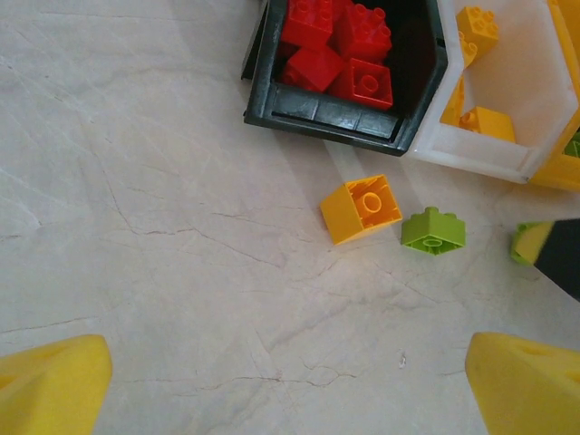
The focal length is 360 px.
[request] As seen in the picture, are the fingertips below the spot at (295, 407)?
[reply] no
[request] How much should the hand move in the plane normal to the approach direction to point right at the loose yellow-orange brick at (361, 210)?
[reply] right by 47 millimeters / down by 20 millimeters
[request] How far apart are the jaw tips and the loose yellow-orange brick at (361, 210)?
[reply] 142 millimeters
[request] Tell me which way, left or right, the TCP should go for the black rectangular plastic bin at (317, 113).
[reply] right
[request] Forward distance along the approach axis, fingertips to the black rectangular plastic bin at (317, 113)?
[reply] 171 millimeters
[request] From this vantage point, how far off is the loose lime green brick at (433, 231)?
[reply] 242 millimeters
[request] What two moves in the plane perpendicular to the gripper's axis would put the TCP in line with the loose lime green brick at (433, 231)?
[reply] right by 101 millimeters / down by 42 millimeters
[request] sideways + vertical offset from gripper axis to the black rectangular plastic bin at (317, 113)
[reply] right by 21 millimeters / up by 32 millimeters
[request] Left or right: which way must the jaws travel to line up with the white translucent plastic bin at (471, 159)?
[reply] right
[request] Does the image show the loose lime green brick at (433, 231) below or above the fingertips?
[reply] above
